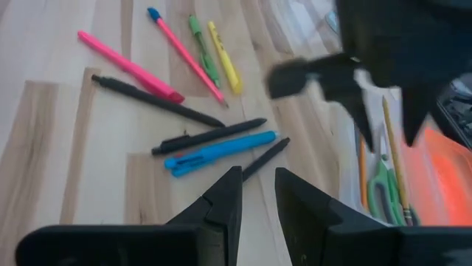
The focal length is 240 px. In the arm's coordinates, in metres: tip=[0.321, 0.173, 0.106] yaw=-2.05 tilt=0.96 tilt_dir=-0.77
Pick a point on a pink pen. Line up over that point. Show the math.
Pink pen: at (158, 88)
Going straight down, the gripper lands at: (194, 225)
Offset right in the picture: about -0.054 m
Offset up in the picture: about 0.137 m
Picture right, in the arm's axes = (cos(yaw), sin(yaw)) = (cos(-2.05), sin(-2.05)) = (-0.461, -0.887)
Picture up, in the arm's axes = (-sin(yaw), cos(yaw)) = (0.887, -0.461)
Move = offset right * picture right + offset up * picture up = -0.054 * (-0.461, -0.887) + 0.137 * (0.887, -0.461) = (0.146, -0.015) m
New position = tip + move = (0.321, 0.173) + (0.146, -0.015) = (0.467, 0.158) m
Distance to move = sqrt(0.146^2 + (-0.015)^2) = 0.147 m
Lined up already (within 0.02 m)? 0.147 >= 0.02, so no
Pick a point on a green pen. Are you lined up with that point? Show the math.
Green pen: at (207, 62)
Going straight down, the gripper lands at: (194, 225)
Offset right in the picture: about -0.002 m
Offset up in the picture: about 0.203 m
Picture right, in the arm's axes = (cos(yaw), sin(yaw)) = (cos(-2.05), sin(-2.05)) = (-0.461, -0.887)
Picture up, in the arm's axes = (-sin(yaw), cos(yaw)) = (0.887, -0.461)
Move = offset right * picture right + offset up * picture up = -0.002 * (-0.461, -0.887) + 0.203 * (0.887, -0.461) = (0.181, -0.092) m
New position = tip + move = (0.321, 0.173) + (0.181, -0.092) = (0.502, 0.081) m
Distance to move = sqrt(0.181^2 + (-0.092)^2) = 0.203 m
Lined up (within 0.02 m)? 0.203 >= 0.02, so no
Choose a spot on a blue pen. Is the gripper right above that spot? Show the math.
Blue pen: at (186, 163)
Going straight down, the gripper lands at: (194, 225)
Offset right in the picture: about -0.014 m
Offset up in the picture: about 0.053 m
Picture right, in the arm's axes = (cos(yaw), sin(yaw)) = (cos(-2.05), sin(-2.05)) = (-0.461, -0.887)
Picture up, in the arm's axes = (-sin(yaw), cos(yaw)) = (0.887, -0.461)
Move = offset right * picture right + offset up * picture up = -0.014 * (-0.461, -0.887) + 0.053 * (0.887, -0.461) = (0.053, -0.012) m
New position = tip + move = (0.321, 0.173) + (0.053, -0.012) = (0.374, 0.161) m
Distance to move = sqrt(0.053^2 + (-0.012)^2) = 0.054 m
Lined up (within 0.02 m)? 0.054 >= 0.02, so no
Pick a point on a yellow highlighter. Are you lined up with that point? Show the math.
Yellow highlighter: at (231, 72)
Going straight down, the gripper lands at: (194, 225)
Offset right in the picture: about 0.032 m
Offset up in the picture: about 0.195 m
Picture right, in the arm's axes = (cos(yaw), sin(yaw)) = (cos(-2.05), sin(-2.05)) = (-0.461, -0.887)
Picture up, in the arm's axes = (-sin(yaw), cos(yaw)) = (0.887, -0.461)
Move = offset right * picture right + offset up * picture up = 0.032 * (-0.461, -0.887) + 0.195 * (0.887, -0.461) = (0.158, -0.118) m
New position = tip + move = (0.321, 0.173) + (0.158, -0.118) = (0.479, 0.055) m
Distance to move = sqrt(0.158^2 + (-0.118)^2) = 0.197 m
Lined up (within 0.02 m)? 0.197 >= 0.02, so no
